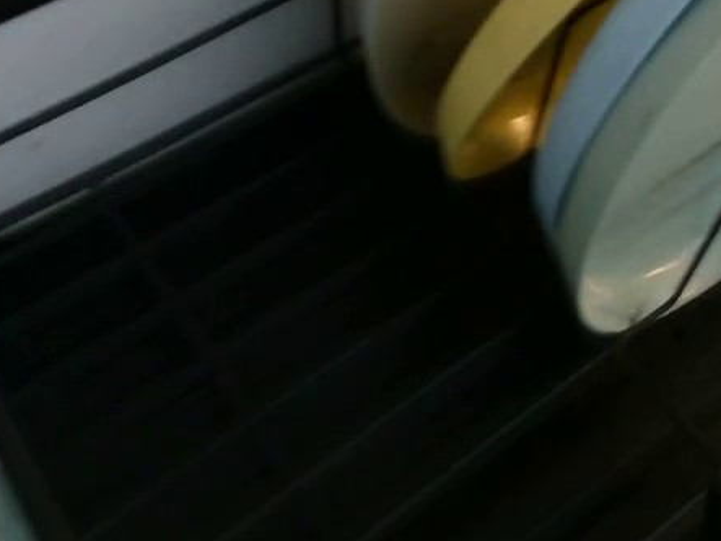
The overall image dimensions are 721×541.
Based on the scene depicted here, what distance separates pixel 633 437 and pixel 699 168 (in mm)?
105

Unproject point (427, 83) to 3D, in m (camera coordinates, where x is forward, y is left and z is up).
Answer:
(0.383, -0.026, 0.072)

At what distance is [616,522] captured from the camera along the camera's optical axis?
349mm

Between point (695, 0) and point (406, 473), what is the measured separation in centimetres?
19.0

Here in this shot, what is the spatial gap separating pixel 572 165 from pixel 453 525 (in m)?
0.140

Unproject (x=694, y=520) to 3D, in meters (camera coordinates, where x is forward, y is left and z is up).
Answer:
(0.349, -0.119, -0.089)

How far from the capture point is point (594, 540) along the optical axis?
1.135 feet

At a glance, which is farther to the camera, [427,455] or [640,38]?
[427,455]

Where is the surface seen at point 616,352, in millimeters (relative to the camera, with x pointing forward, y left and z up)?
(384, -100, -32)

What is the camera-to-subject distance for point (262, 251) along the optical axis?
0.403 meters

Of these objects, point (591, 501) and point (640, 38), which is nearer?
point (640, 38)

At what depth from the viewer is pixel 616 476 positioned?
358 millimetres

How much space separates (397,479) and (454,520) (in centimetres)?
2.5

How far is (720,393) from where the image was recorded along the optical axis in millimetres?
378

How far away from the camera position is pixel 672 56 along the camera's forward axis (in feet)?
0.824

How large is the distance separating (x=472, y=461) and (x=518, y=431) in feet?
0.071

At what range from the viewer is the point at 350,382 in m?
0.373

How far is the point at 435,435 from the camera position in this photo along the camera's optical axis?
1.192 ft

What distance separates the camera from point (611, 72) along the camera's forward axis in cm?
26.3

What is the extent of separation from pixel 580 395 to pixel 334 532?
0.107 meters
